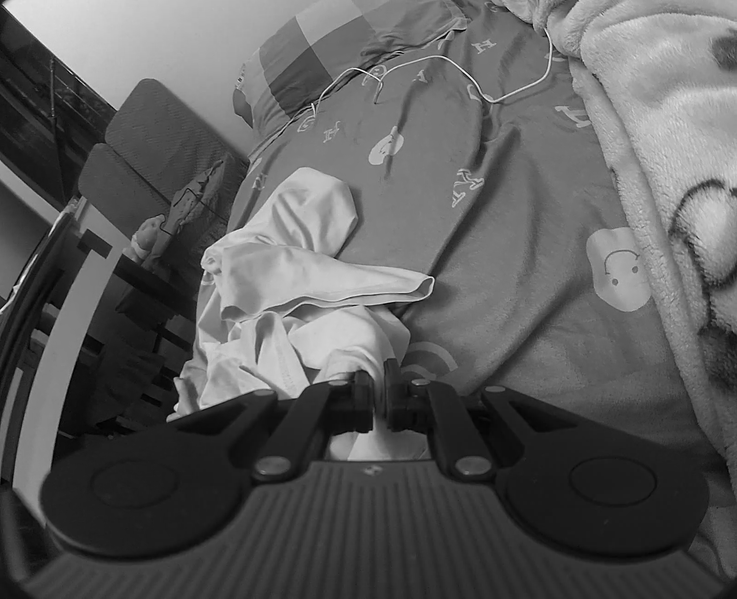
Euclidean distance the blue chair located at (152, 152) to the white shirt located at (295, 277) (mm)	1331
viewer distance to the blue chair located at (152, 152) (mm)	1123
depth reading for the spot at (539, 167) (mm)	304
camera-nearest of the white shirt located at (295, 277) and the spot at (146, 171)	white shirt located at (295, 277)
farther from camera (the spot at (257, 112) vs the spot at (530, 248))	spot at (257, 112)
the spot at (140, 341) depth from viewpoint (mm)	1344
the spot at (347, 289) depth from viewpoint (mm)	245
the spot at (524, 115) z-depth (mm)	345
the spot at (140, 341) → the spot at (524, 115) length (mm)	1698
